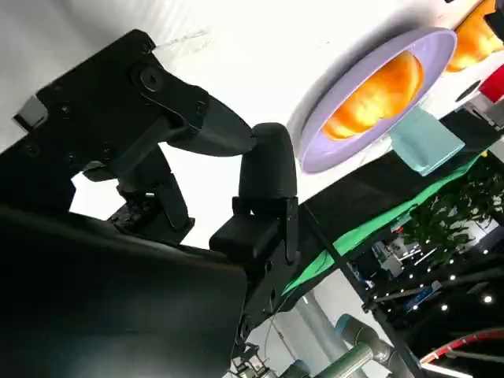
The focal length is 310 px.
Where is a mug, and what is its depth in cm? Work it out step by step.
Position in the image: (425, 142)
Edge pixels: (404, 161), (442, 123)
Span in pixels = √((442 − 404)² + (161 − 123)²) = 54 px
Actual span ≈ 8.2 cm
Distance from the camera = focal length × actual span / span in pixels = 310 × 8.2 / 54 = 47.1 cm
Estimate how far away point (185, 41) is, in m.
0.155
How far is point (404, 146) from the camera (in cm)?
49.0
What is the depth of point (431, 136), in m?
0.474
